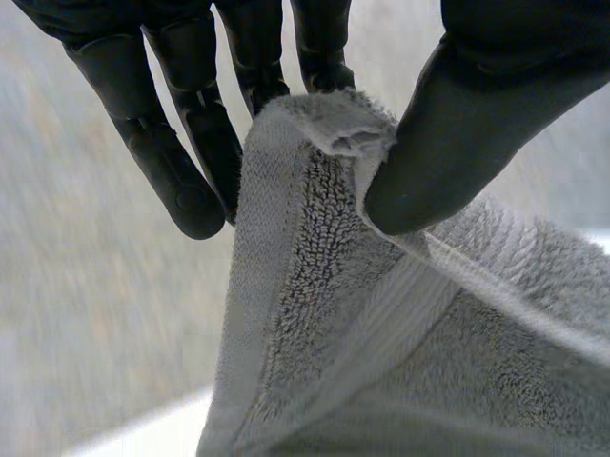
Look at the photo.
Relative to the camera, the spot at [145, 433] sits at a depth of 19.4 inches.
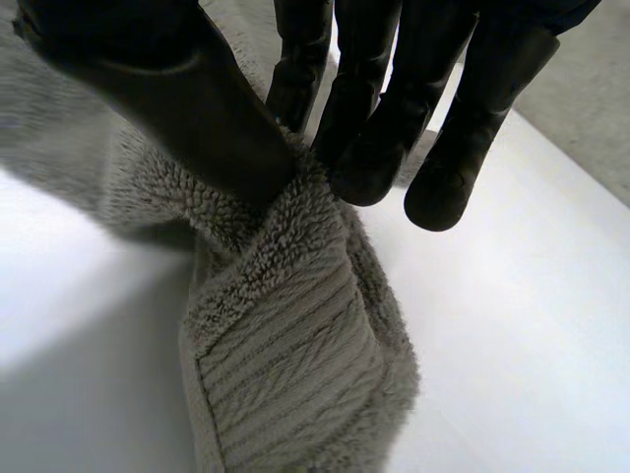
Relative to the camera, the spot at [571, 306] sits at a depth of 11.4 inches.
